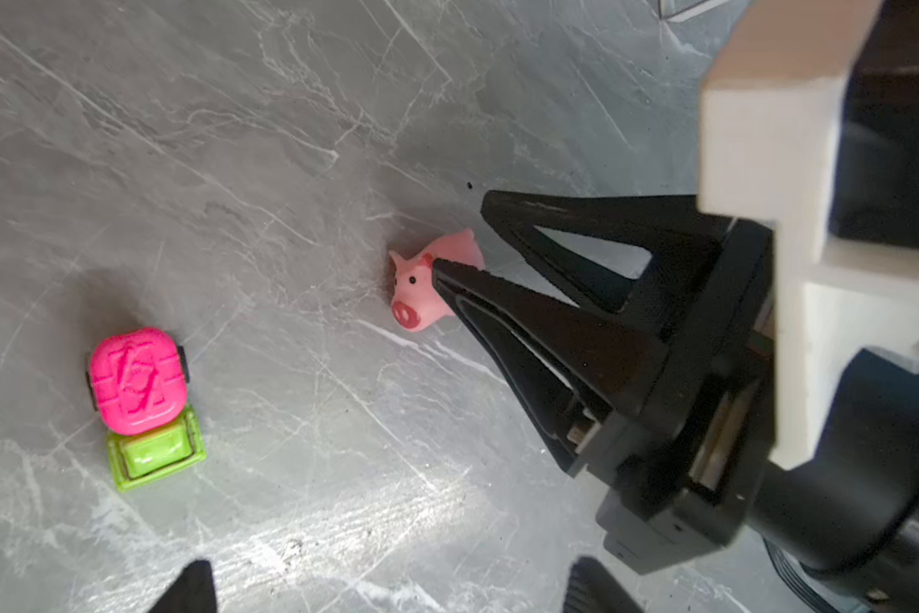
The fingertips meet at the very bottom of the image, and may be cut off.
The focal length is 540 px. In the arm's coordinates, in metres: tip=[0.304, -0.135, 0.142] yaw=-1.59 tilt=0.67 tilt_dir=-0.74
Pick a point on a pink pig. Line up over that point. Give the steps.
Pink pig: pixel (423, 308)
Where the gripper would land: (234, 429)
Gap right in the image ≈ 0.074 m
Gap up in the image ≈ 0.042 m
Image right, in the arm's axes = (cos(yaw), sin(yaw)) = (cos(-1.59), sin(-1.59)) = (-0.019, -1.000)
Image up, in the arm's axes = (-sin(yaw), cos(yaw)) = (1.000, -0.019)
Move = gap right * image right + gap up * image up = 0.074 * (-0.019, -1.000) + 0.042 * (1.000, -0.019) = (0.041, -0.075) m
Target = tip + move = (0.304, -0.135) + (0.041, -0.075) = (0.345, -0.210) m
Distance to move = sqrt(0.041^2 + (-0.075)^2) = 0.085 m
Lined up before the move (within 0.02 m)? 0.085 >= 0.02, so no
